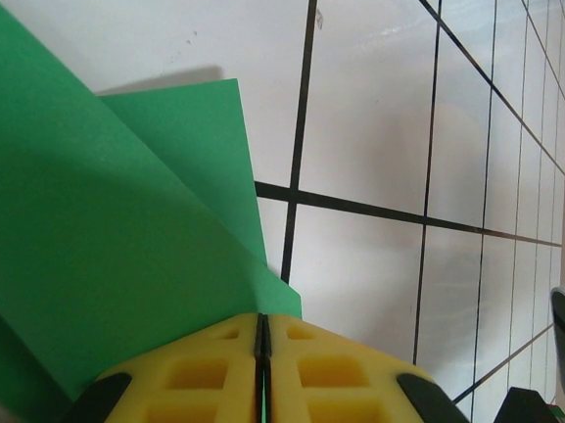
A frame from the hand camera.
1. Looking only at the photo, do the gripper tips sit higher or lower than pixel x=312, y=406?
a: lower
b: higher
b: higher
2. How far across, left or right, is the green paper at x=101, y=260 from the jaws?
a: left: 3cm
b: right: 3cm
a: left: 3cm
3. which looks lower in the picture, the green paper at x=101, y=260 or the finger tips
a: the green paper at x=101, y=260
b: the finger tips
b: the finger tips
